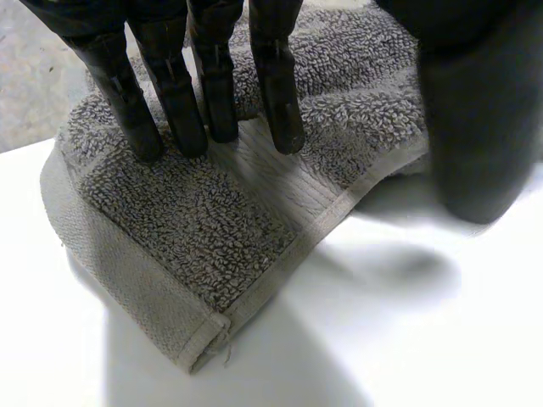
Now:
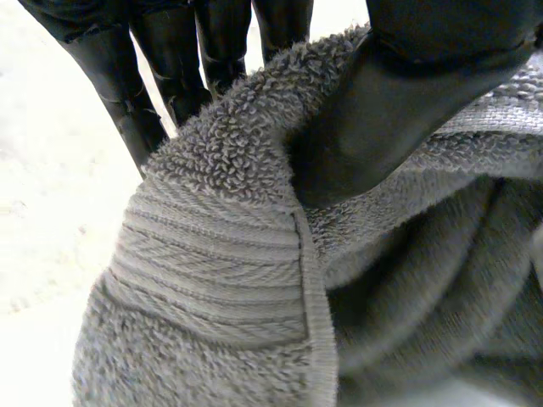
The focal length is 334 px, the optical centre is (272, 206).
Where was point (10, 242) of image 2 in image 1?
out of view
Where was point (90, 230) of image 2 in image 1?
[60, 68]
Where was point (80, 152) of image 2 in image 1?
out of view
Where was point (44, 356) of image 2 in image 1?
[37, 183]
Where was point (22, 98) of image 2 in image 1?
out of view
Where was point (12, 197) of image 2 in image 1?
out of view
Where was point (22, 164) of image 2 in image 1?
out of view
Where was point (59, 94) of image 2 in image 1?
out of view
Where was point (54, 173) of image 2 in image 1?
out of view
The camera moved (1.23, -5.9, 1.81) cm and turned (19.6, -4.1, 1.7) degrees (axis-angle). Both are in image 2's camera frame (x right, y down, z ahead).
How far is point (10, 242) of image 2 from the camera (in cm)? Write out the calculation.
Match in image 1: out of view, so can't triangulate
Depth by eye ≈ 52.7 cm
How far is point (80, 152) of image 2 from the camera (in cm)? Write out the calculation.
Match in image 1: out of view, so can't triangulate
Depth by eye ≈ 56.2 cm
